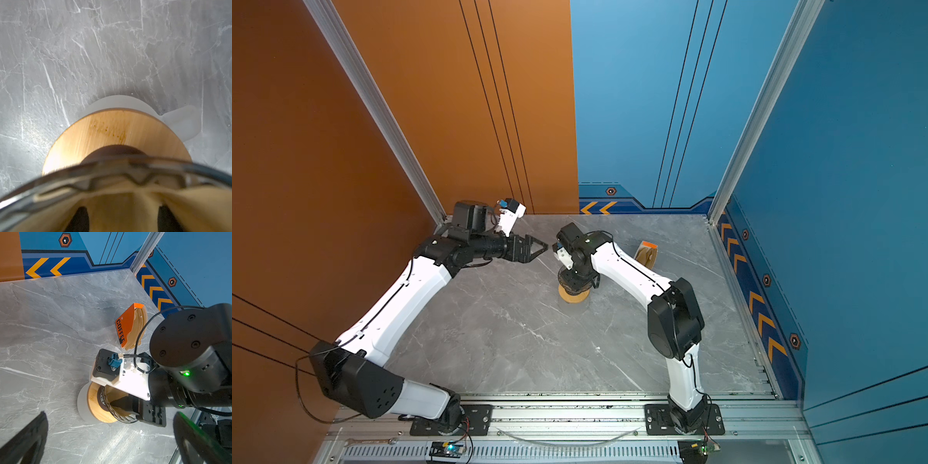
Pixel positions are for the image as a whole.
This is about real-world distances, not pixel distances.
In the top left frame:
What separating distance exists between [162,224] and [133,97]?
0.136 metres

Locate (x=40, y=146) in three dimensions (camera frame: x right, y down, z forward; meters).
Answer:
(-0.088, 0.033, 0.219)

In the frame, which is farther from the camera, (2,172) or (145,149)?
(2,172)

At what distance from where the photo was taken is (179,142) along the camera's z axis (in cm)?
10.6

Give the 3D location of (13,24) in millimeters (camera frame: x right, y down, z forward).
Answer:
(-111, -93, 201)

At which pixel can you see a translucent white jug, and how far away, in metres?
(183, 119), 0.200 metres

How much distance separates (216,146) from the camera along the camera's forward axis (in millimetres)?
202

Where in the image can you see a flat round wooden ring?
(114, 129)

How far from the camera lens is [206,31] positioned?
0.606ft

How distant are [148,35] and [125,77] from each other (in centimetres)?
4.8

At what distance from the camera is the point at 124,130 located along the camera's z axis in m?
0.107

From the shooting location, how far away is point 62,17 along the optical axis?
0.196m

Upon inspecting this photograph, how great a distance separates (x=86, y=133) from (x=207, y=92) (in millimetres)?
151

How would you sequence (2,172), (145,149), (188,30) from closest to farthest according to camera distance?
(145,149) < (188,30) < (2,172)

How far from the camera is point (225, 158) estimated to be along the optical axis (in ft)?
0.666

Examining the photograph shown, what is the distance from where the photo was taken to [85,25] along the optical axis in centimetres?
19.5

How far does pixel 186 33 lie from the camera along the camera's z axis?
0.613 ft

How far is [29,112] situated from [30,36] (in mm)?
78

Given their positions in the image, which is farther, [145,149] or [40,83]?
[40,83]
